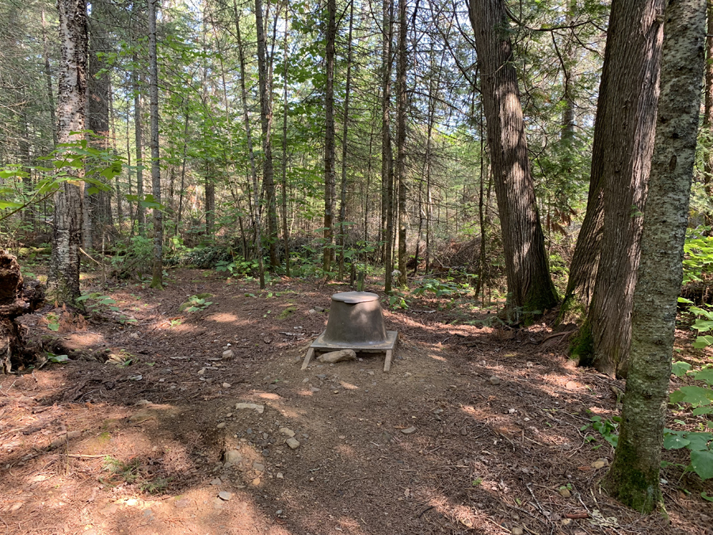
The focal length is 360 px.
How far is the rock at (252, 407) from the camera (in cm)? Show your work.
Endpoints: (235, 404), (264, 409)
Physical span ≈ 27.9 cm
Span in the image = √((264 − 235)² + (409 − 404)²) = 29 px
Distance = focal length × physical span / span in the image = 360 × 27.9 / 29 = 346.3 cm
